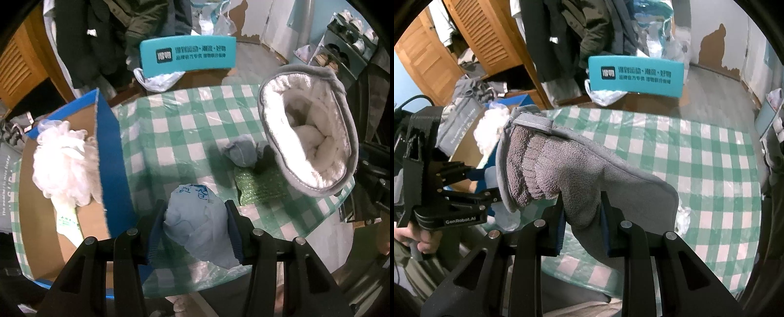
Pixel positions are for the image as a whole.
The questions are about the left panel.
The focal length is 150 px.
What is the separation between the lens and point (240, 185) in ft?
0.86

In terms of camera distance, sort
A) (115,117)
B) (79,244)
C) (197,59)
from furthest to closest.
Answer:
(197,59), (115,117), (79,244)

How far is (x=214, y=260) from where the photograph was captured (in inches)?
4.12

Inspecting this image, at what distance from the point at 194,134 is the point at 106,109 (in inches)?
7.03

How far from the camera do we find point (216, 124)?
0.31 metres

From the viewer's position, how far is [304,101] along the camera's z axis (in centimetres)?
8.8

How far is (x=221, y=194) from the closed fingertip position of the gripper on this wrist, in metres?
0.14

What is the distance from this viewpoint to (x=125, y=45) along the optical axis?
37.2 centimetres

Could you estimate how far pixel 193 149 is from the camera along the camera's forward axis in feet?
0.94

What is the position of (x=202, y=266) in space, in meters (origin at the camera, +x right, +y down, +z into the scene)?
(0.013, 0.162, 0.197)

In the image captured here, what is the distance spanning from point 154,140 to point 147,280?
25.6 centimetres

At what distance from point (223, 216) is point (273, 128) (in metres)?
0.07

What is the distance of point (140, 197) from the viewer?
9.44 inches

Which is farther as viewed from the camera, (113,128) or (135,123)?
(135,123)

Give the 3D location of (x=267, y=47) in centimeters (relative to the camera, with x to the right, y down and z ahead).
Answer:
(86.2, -138.0, 121.9)

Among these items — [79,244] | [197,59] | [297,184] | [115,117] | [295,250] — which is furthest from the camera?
[197,59]

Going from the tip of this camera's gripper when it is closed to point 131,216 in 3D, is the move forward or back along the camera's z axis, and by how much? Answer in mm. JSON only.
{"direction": "forward", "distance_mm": 74}

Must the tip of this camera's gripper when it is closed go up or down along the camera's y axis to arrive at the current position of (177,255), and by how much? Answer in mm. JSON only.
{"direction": "down", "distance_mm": 109}

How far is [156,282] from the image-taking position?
0.19m

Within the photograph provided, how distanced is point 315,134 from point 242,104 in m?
0.28

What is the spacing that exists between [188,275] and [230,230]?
0.17 meters

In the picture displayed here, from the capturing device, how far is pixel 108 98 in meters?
0.65

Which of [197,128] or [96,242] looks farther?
[197,128]

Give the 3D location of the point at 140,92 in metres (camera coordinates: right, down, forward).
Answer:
(-0.250, -0.333, 0.608)

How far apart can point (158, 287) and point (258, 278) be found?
0.22m

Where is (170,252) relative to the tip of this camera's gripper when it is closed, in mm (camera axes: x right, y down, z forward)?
(-37, 104, 74)

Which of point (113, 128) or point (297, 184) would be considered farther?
point (113, 128)
